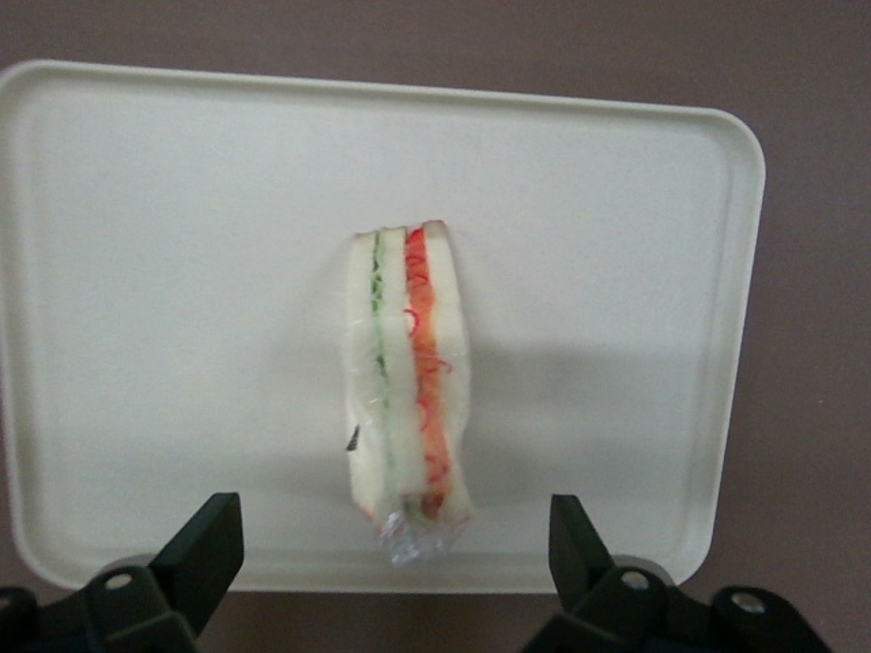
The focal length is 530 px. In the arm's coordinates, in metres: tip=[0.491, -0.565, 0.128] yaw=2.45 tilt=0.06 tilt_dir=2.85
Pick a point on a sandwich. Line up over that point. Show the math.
Sandwich: at (407, 382)
Spot straight below the gripper: (401, 434)
Gap right in the picture ≈ 0.003 m
Gap up in the picture ≈ 0.020 m
Picture right, in the arm's axes = (cos(yaw), sin(yaw)) = (cos(2.45), sin(2.45)) = (-0.770, 0.638)
Picture up, in the arm's axes = (-sin(yaw), cos(yaw)) = (-0.638, -0.770)
Move = gap right * picture right + gap up * picture up = 0.003 * (-0.770, 0.638) + 0.020 * (-0.638, -0.770) = (-0.015, -0.013) m
Goal = tip + move = (0.491, -0.565) + (-0.015, -0.013) = (0.476, -0.578) m
Length of the move = sqrt((-0.015)^2 + (-0.013)^2) = 0.01985 m
Lined up before moving (within 0.02 m)? 0.01985 < 0.02, so yes
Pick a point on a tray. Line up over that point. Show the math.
Tray: at (163, 272)
Spot straight below the gripper: (401, 434)
Gap right in the picture ≈ -0.119 m
Gap up in the picture ≈ 0.068 m
Picture right, in the arm's axes = (cos(yaw), sin(yaw)) = (cos(2.45), sin(2.45)) = (-0.770, 0.638)
Picture up, in the arm's axes = (-sin(yaw), cos(yaw)) = (-0.638, -0.770)
Move = gap right * picture right + gap up * picture up = -0.119 * (-0.770, 0.638) + 0.068 * (-0.638, -0.770) = (0.048, -0.128) m
Goal = tip + move = (0.491, -0.565) + (0.048, -0.128) = (0.539, -0.693) m
Length of the move = sqrt(0.048^2 + (-0.128)^2) = 0.137 m
Lined up before moving (within 0.02 m)? 0.137 >= 0.02, so no
